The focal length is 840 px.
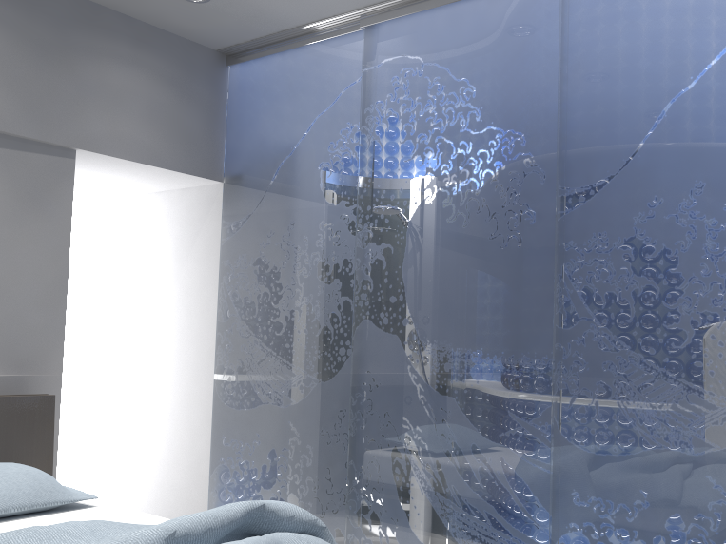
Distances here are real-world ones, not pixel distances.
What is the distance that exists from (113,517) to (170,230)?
7.70 ft

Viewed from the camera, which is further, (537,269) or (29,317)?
(29,317)

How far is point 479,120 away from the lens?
374 centimetres

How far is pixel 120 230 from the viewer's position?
5.46 metres

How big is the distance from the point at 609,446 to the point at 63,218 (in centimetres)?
269

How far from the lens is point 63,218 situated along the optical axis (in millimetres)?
4049

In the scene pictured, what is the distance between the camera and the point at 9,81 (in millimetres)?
3811

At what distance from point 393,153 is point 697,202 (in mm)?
1454

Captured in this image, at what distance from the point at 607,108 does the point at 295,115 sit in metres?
1.77

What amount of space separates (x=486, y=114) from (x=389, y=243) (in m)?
0.75

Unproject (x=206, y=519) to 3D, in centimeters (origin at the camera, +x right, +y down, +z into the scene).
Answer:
(-46, 72, 244)

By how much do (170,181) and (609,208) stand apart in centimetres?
261

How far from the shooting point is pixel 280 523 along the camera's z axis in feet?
8.73

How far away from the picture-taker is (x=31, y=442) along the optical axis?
365cm

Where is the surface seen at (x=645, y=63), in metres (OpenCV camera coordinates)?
(1.08, -0.80, 3.27)

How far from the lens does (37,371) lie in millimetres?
3920

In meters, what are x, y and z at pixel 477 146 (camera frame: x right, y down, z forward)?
(0.50, -0.55, 3.74)

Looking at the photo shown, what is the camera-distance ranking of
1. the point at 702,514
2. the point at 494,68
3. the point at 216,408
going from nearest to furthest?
the point at 702,514
the point at 494,68
the point at 216,408

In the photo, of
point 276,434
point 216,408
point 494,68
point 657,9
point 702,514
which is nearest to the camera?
point 702,514

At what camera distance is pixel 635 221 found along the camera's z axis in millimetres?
3236

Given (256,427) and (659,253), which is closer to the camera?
(659,253)

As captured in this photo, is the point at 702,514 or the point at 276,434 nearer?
the point at 702,514

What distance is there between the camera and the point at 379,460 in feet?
12.9
